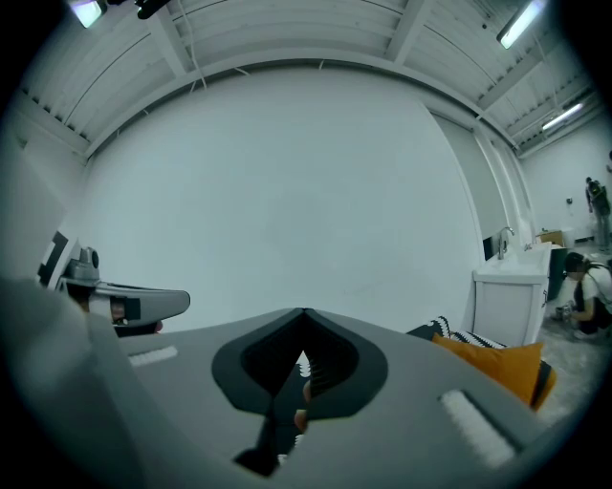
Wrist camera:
Depth of the surface at x=279, y=150 from the viewer in cm?
about 65.5 centimeters
Say the depth of the surface at x=354, y=286. Give it in cm.
about 59.0 centimeters
Give me the direct distance from the surface at x=279, y=150 to the surface at x=354, y=286. Give it in cm.
about 73.6 centimeters
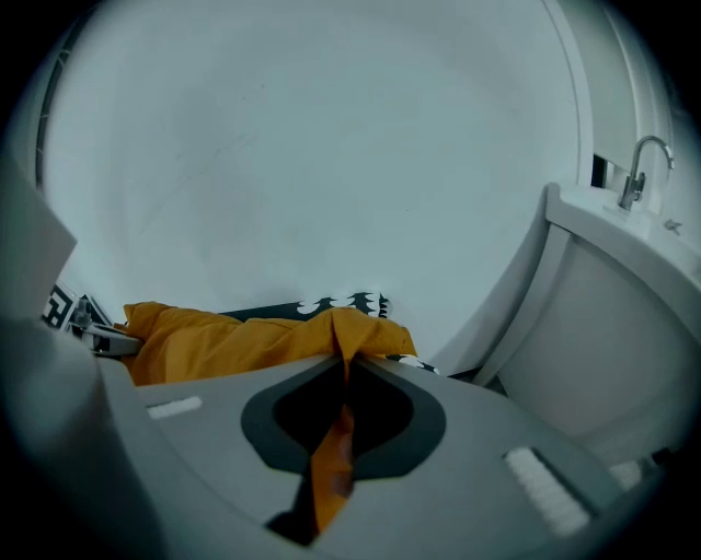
Depth of the surface at x=288, y=220 from the viewer in cm?
about 24.6 centimeters
Say the depth of the surface at x=458, y=136. Give it in cm.
about 17.0 centimeters
Give me the direct distance from the surface at x=470, y=272 to the surface at x=458, y=136. Give it in cm.
about 24.6 centimeters
